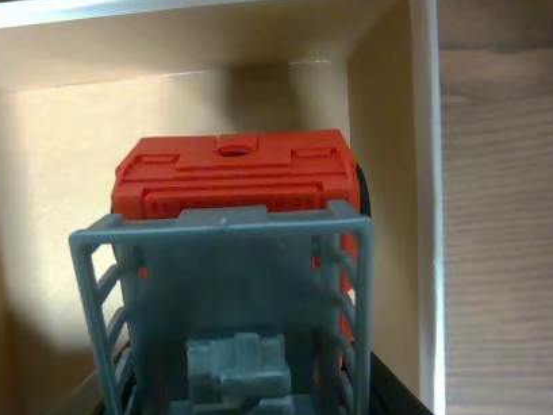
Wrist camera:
Question: Judging from the image, how far is pixel (x=3, y=18) from pixel (x=116, y=26)? (in inches) A rough figure will do. Format: JSON
Answer: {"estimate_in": 1}

Question: Estimate the distance between the camera and pixel (x=3, y=18). (in inches) A rough figure will do. Format: JSON
Answer: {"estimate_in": 4}

Question: Distance between pixel (x=0, y=89) and pixel (x=529, y=254) please
(in inches) A rough figure will do. Format: JSON
Answer: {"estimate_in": 10}

Question: Which lies at the greater depth: pixel (x=480, y=6) or pixel (x=231, y=399)? Format: JSON
Answer: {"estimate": "pixel (x=480, y=6)"}

Question: Depth of pixel (x=0, y=89) from the viewer? (in inches) A rough figure will do. Format: JSON
Answer: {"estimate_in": 8}

Question: distance from camera to pixel (x=529, y=254)? (in inches) A rough figure will do. Format: JSON
Answer: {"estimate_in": 9}

Question: how far apart pixel (x=480, y=6) and pixel (x=20, y=108)
(in inches) A rough figure will do. Format: JSON
Answer: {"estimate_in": 9}

Question: Looking at this photo, what's the depth of pixel (x=20, y=108)? (in inches) A rough figure will do. Format: JSON
Answer: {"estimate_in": 8}

